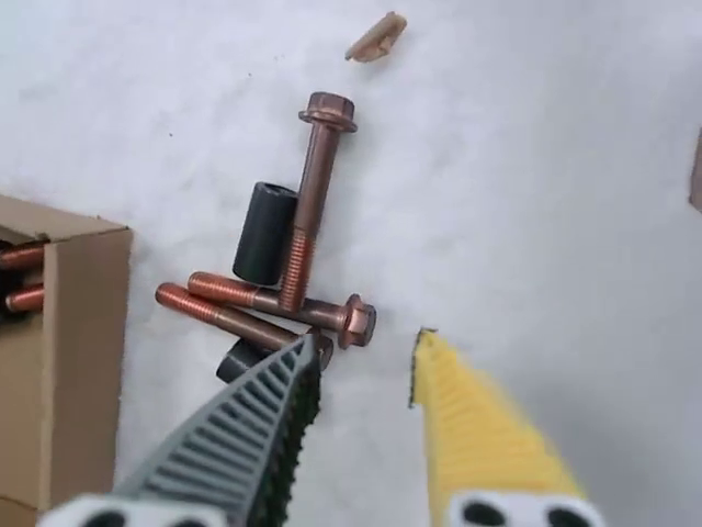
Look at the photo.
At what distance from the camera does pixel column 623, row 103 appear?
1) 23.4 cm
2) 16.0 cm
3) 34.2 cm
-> 2)
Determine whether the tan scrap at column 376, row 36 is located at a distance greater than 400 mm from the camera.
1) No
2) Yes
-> 1)
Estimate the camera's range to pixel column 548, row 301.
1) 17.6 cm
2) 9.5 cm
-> 1)
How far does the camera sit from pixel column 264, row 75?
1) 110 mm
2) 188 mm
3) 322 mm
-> 2)
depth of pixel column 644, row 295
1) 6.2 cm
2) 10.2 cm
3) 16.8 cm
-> 3)
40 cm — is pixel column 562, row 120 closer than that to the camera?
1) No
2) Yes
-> 2)
